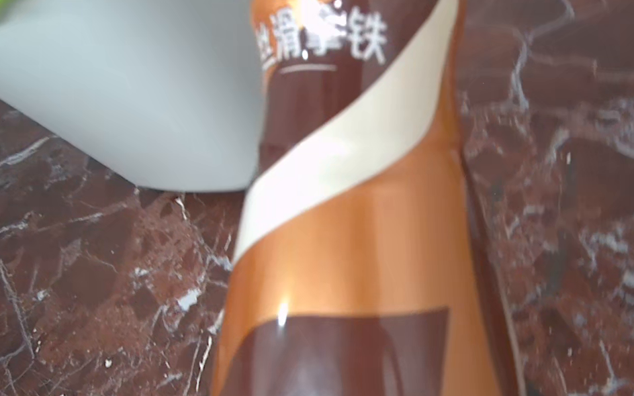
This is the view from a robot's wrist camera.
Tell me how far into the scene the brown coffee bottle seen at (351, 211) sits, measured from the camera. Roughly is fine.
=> Approximately 6 cm.
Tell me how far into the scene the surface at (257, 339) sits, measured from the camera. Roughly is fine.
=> Approximately 7 cm.
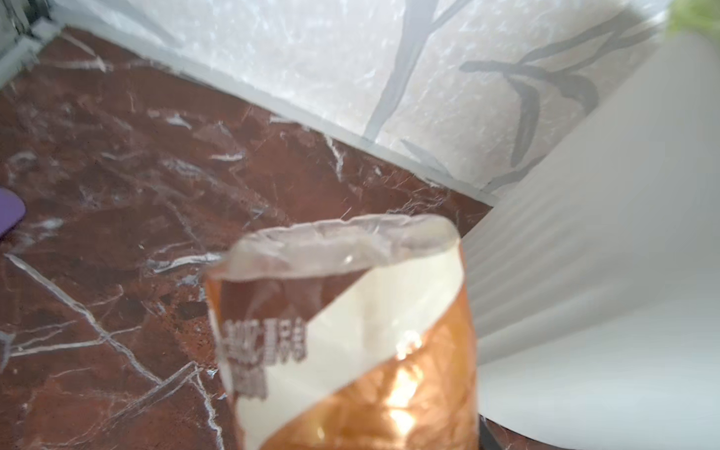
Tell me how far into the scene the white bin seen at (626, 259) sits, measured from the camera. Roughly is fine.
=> Approximately 16 cm.
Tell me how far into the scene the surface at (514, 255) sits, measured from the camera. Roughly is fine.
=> Approximately 26 cm.
